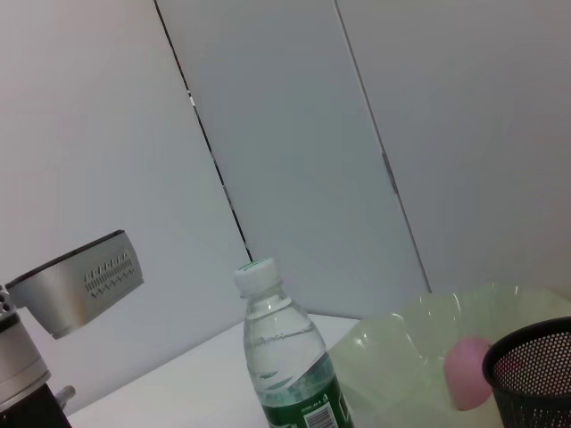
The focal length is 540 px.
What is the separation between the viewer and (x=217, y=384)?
0.688 metres

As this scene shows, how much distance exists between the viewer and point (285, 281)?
877 mm

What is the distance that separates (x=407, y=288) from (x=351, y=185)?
13.9cm

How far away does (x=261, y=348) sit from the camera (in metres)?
0.387

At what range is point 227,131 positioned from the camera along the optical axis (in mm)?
845

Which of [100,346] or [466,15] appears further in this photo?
[100,346]

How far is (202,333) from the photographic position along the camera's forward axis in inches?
35.06

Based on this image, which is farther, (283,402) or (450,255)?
(450,255)

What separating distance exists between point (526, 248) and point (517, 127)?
111 mm

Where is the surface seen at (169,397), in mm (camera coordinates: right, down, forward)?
(-158, 236, 703)

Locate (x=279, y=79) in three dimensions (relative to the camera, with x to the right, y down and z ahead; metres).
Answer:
(-0.015, -0.172, 0.687)

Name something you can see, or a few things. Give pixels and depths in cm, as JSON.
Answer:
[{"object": "bottle", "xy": [290, 358], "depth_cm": 38.2}, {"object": "plate", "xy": [401, 349], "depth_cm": 52.7}]

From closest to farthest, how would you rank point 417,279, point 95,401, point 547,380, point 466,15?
point 547,380 → point 466,15 → point 417,279 → point 95,401

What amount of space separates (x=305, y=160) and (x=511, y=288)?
0.307 metres

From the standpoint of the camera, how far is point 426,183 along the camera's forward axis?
553 millimetres

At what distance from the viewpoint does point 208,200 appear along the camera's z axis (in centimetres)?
91.1

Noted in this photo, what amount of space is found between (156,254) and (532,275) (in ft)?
1.863

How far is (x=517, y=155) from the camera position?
1.506 ft
